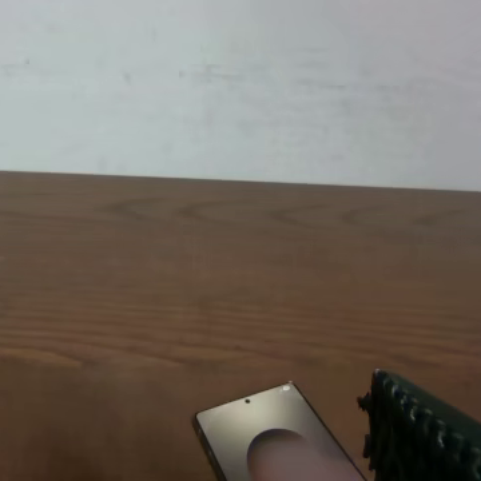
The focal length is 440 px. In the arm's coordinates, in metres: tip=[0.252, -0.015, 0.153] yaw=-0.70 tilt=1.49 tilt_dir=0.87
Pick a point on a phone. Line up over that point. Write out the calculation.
Phone: at (266, 438)
Spot straight below the gripper: below the image
Error right in the image ~ 0.064 m
Error up in the image ~ 0.102 m
Image right, in the arm's axes = (cos(yaw), sin(yaw)) = (cos(-0.70), sin(-0.70)) = (0.765, -0.644)
Image up, in the arm's axes = (-sin(yaw), cos(yaw)) = (0.644, 0.765)
Move = error right * image right + error up * image up = 0.064 * (0.765, -0.644) + 0.102 * (0.644, 0.765) = (0.115, 0.037) m
New position = tip + move = (0.252, -0.015) + (0.115, 0.037) = (0.367, 0.022) m
Length of the move = sqrt(0.115**2 + 0.037**2) = 0.121 m
Already lined up (within 0.02 m)? 0.121 >= 0.02, so no
